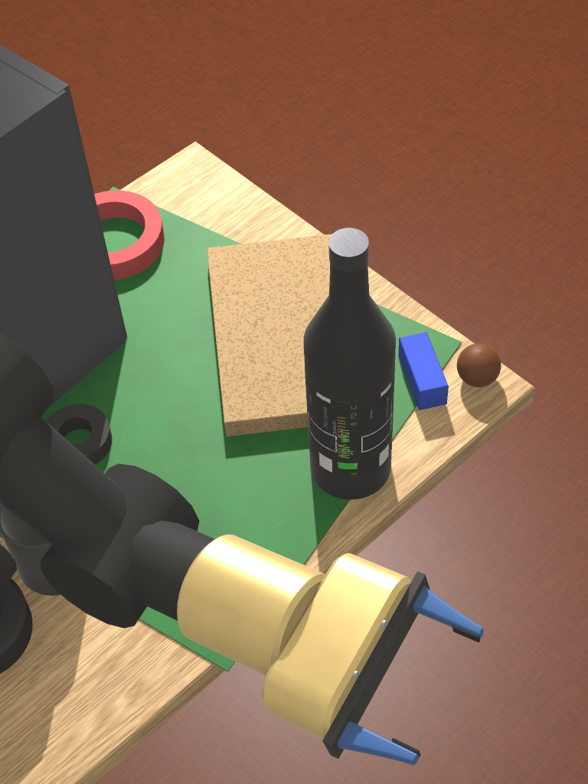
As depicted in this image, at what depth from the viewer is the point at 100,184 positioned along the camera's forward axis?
268.3cm

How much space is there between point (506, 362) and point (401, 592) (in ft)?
5.461

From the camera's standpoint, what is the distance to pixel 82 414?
120.1cm

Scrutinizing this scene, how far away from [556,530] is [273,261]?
101.6cm

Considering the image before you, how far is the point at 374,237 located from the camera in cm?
255.6

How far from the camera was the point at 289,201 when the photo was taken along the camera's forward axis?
2628 millimetres

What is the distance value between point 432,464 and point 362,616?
472mm

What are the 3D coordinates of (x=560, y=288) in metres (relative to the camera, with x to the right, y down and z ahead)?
(0.522, -0.203, 2.453)

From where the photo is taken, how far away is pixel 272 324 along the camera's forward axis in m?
1.254

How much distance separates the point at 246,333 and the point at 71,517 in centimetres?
51.4

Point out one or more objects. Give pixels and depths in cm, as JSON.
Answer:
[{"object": "block", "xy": [423, 370], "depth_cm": 120.1}, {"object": "bottle", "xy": [350, 377], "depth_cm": 100.6}]

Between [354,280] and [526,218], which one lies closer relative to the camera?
[354,280]

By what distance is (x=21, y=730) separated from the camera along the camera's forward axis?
1.034 m

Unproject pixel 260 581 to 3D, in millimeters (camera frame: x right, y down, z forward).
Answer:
(-19, 111, 731)

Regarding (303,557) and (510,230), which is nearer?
(303,557)

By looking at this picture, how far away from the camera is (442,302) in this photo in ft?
8.019

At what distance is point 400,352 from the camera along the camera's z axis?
1235mm

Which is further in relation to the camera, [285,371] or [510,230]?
[510,230]
